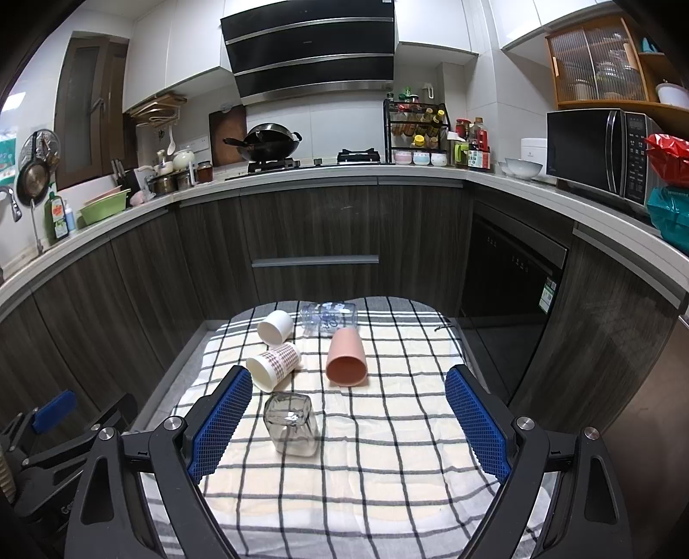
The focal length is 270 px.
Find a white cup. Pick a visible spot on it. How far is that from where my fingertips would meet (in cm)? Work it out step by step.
Where the fingertips would meet: pixel (349, 367), depth ≈ 12.9 cm
White cup: pixel (275, 327), depth ≈ 54.9 cm
Ahead = object depth - fingertip depth = 54.9 - 12.9 = 42.0 cm
Right of the fingertips ≈ -15.4 cm
Down from the fingertips ≈ 3.4 cm
Straight-line distance = √(ahead² + right² + down²) = √(42.0² + (-15.4)² + 3.4²) = 44.9 cm
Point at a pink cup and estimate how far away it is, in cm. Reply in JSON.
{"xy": [346, 355], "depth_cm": 44.2}
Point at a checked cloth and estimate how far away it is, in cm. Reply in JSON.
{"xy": [387, 451], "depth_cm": 34.5}
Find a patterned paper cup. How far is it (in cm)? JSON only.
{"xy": [273, 366], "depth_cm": 44.3}
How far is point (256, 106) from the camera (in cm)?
129.5
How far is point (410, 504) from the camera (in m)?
0.263
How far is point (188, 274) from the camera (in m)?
1.229
